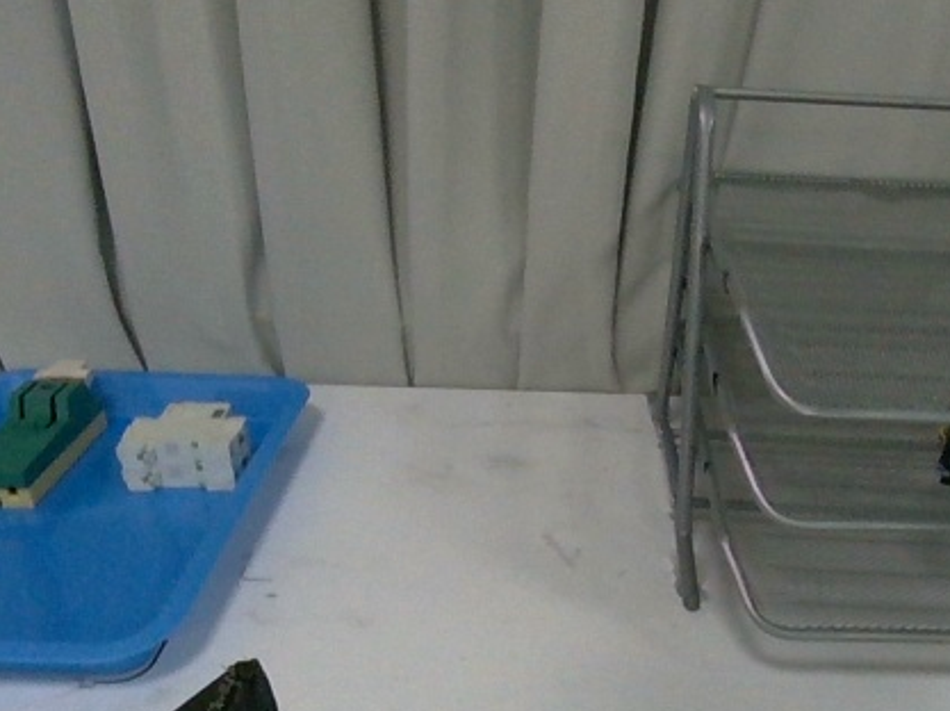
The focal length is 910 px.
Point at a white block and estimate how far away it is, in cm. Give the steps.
Position in the image: (185, 447)
Edge pixels: (117, 446), (249, 446)
Span in the image = 249 - 117 = 132 px
Real span ~ 8.6 cm
Distance = focal length * real span / span in the image = 910 * 8.6 / 132 = 59.3 cm
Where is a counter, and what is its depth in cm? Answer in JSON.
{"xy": [502, 609], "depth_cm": 52.5}
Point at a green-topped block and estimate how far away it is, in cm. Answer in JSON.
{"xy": [33, 436], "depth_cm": 61.9}
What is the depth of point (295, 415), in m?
0.672
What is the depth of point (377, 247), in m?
0.689
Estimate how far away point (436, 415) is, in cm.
73.2
